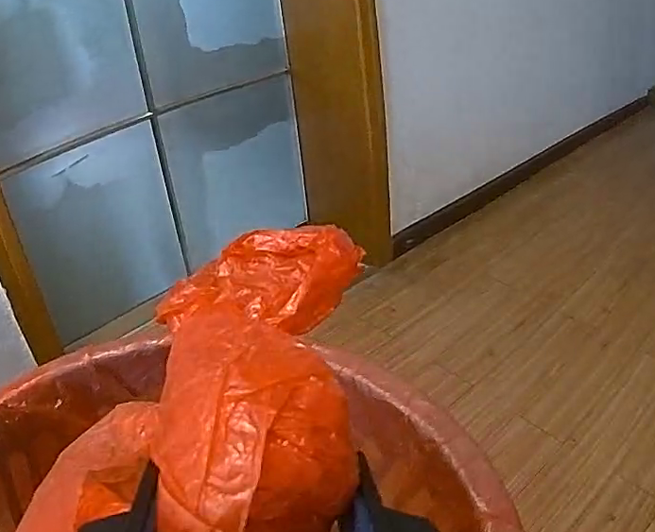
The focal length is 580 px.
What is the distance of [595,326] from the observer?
145.2cm

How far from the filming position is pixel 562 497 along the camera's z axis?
100.6 cm

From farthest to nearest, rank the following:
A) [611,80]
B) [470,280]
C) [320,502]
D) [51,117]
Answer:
[611,80] > [470,280] > [51,117] > [320,502]

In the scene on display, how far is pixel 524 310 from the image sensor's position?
1.537 m

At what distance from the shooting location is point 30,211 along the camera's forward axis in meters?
1.258

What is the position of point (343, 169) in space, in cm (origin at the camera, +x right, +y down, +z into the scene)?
(4.9, -27.8, 166.4)

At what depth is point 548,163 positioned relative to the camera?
7.698 ft

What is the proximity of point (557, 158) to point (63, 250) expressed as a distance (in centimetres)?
203.1

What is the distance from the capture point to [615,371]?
1.293m

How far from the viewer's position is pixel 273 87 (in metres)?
1.637

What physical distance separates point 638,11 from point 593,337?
226.4cm

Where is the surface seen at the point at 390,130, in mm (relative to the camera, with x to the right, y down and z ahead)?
(183, -382, 1608)

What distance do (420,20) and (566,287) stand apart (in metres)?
0.867

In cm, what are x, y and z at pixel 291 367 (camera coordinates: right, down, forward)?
(-0.7, 1.9, 10.7)

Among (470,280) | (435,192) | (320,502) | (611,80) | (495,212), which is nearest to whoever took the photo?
(320,502)

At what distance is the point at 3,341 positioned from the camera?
3.276 feet

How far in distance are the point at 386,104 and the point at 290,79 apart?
304 millimetres

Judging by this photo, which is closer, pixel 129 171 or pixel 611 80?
pixel 129 171

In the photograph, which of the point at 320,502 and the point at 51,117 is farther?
the point at 51,117

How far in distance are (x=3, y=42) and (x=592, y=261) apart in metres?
1.745

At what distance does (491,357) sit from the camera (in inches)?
54.29

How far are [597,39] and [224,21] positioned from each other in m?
1.843

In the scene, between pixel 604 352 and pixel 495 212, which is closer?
pixel 604 352
